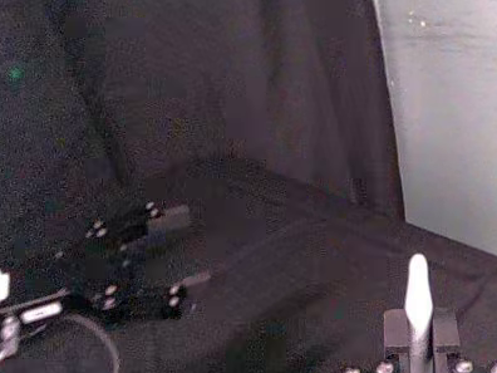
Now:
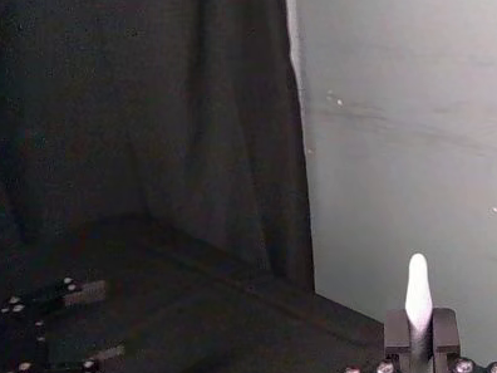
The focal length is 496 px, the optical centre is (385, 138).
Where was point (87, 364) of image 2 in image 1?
[173, 290]
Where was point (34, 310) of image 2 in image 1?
[117, 235]
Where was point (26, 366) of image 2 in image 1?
[112, 290]
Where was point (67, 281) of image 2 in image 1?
[149, 206]
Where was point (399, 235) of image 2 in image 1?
[496, 164]
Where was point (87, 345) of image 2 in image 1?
[182, 277]
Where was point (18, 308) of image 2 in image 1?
[101, 232]
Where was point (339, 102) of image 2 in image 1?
[422, 23]
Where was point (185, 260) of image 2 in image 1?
[273, 194]
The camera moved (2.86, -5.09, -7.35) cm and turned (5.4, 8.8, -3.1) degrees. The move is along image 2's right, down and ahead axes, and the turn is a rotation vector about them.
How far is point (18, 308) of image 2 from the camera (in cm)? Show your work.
In image 1: (101, 232)
Lens distortion: too large to triangulate
Depth by eye ≈ 42.6 cm
